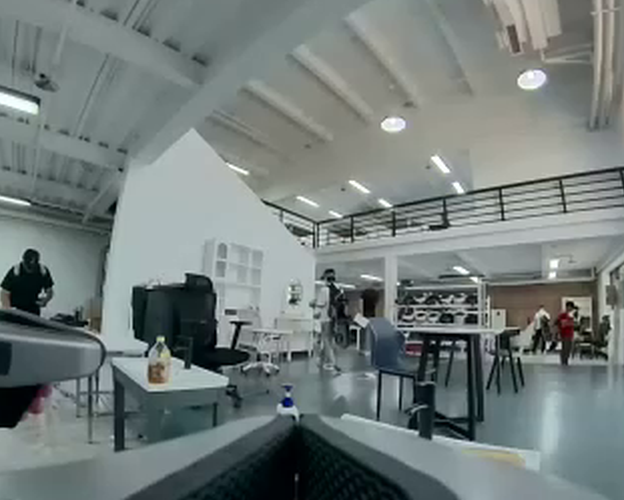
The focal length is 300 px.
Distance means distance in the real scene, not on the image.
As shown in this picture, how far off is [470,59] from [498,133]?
5.758 feet

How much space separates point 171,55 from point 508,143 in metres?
6.584

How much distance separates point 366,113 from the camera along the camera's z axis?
24.569 feet

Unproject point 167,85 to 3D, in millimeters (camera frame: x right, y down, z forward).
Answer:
(-1205, -1407, 2252)

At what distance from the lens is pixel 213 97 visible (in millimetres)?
2062

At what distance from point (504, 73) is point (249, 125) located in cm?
644.8

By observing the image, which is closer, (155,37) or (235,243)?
(155,37)

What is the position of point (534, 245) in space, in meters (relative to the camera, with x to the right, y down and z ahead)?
(4.480, -0.137, 5.321)

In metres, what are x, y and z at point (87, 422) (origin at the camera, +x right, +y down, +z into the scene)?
(-1.960, 1.478, 2.006)

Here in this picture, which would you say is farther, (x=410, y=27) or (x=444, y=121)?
(x=444, y=121)

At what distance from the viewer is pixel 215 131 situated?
8.303 metres

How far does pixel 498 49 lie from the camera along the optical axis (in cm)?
461.4

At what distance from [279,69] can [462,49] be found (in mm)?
3835

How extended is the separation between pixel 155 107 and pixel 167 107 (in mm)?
304

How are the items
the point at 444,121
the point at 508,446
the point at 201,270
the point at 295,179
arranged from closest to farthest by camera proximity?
the point at 508,446 < the point at 201,270 < the point at 444,121 < the point at 295,179

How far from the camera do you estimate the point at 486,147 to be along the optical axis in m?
6.098

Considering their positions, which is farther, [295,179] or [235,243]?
[295,179]

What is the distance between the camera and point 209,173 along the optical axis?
465.9 centimetres

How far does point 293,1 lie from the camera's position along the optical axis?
137.8 centimetres

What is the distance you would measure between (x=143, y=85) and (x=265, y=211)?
3.420m

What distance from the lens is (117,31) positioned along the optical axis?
1.533 meters

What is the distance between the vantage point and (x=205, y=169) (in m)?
4.593

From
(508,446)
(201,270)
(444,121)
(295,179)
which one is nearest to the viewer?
(508,446)
